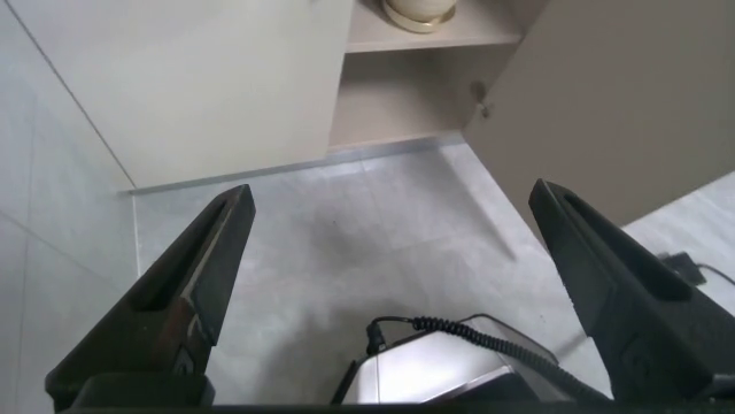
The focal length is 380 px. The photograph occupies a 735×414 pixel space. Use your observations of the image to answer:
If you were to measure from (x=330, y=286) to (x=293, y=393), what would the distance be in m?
0.226

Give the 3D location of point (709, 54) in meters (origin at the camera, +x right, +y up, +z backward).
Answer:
(0.453, 0.206, -0.489)

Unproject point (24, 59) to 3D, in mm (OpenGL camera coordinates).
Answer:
(-407, 182, -447)

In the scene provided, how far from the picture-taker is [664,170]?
0.580 meters

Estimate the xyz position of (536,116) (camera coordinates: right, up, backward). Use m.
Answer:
(0.347, 0.191, -0.756)

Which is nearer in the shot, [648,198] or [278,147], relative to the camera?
[648,198]

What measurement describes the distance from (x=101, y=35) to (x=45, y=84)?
115mm

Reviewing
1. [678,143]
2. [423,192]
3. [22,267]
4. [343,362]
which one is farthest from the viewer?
[423,192]

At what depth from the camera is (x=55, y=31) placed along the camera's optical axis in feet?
1.408

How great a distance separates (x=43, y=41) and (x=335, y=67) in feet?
1.245

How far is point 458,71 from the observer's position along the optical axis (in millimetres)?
927

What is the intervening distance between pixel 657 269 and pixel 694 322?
17 millimetres

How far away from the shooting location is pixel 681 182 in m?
0.565

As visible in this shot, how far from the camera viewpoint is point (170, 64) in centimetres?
51.8

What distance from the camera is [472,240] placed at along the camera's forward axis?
0.967m

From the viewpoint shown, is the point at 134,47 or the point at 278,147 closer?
the point at 134,47

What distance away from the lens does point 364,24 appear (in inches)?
26.04

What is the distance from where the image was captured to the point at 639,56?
56.1cm

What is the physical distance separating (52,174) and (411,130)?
70.6cm

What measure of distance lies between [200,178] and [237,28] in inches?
15.14

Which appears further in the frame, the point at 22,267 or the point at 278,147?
the point at 278,147

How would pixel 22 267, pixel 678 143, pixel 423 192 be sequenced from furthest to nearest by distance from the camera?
pixel 423 192 → pixel 678 143 → pixel 22 267

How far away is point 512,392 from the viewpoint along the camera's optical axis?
0.579 m
